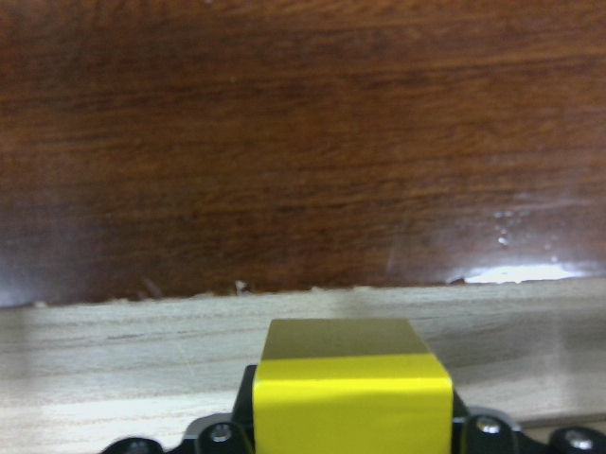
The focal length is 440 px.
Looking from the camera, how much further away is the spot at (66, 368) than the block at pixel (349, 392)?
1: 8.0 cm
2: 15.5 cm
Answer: 1
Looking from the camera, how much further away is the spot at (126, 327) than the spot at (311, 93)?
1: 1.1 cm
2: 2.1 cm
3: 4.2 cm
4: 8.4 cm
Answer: 4
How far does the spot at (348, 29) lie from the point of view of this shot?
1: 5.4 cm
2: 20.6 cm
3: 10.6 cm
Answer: 3
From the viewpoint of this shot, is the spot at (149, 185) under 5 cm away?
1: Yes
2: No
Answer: 2
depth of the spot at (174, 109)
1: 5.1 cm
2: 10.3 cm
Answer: 2
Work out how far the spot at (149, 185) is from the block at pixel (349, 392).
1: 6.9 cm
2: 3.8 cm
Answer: 1
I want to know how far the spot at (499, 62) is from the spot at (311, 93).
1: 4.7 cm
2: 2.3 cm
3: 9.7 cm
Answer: 1
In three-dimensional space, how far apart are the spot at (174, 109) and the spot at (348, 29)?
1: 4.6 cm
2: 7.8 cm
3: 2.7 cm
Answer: 1
